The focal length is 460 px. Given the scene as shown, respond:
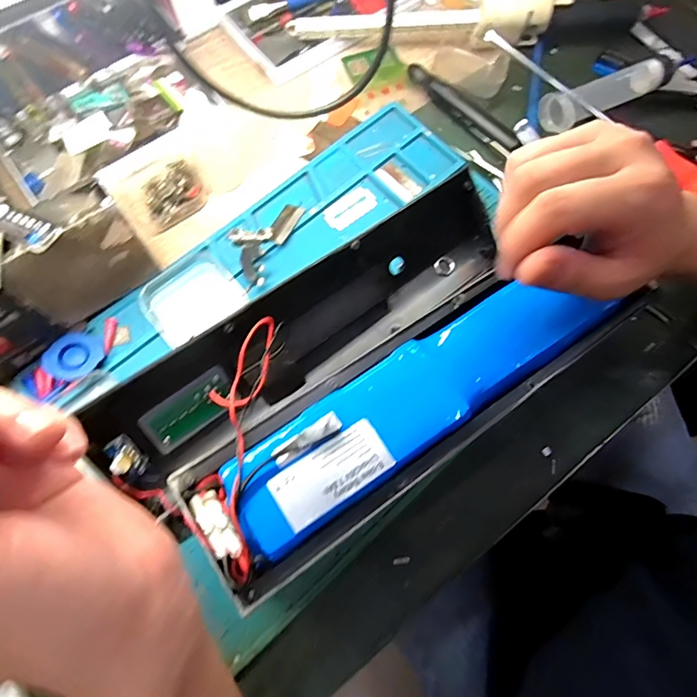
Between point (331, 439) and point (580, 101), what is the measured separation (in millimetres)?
335

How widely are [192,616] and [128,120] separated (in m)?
0.395

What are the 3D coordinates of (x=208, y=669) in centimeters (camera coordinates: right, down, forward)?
(-6.0, 13.7, 19.5)

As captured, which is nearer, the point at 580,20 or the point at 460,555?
the point at 460,555

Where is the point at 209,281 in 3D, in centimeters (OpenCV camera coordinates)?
(-10.3, -5.0, 33.7)

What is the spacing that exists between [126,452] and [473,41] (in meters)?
0.447

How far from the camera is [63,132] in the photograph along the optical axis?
1.283ft

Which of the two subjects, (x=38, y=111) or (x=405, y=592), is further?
(x=38, y=111)

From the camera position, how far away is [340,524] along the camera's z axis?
9.83 inches

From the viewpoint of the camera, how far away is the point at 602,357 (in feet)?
1.083

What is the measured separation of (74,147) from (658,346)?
493 millimetres

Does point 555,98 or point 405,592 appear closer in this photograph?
point 405,592

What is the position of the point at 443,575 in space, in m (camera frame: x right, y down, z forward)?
(0.060, 0.144, 0.289)

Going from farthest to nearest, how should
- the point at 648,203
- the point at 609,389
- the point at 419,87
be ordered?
the point at 419,87
the point at 609,389
the point at 648,203

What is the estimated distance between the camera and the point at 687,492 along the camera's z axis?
0.552 m

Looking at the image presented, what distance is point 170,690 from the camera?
16.4cm

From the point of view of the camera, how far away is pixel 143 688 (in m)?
0.155

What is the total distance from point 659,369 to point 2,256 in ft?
1.411

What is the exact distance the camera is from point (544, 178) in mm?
208

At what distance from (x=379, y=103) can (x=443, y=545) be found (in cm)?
36.7

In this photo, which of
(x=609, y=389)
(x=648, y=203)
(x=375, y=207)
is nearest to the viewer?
(x=648, y=203)

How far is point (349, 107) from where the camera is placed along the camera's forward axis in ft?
1.342

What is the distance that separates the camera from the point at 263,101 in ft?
1.336
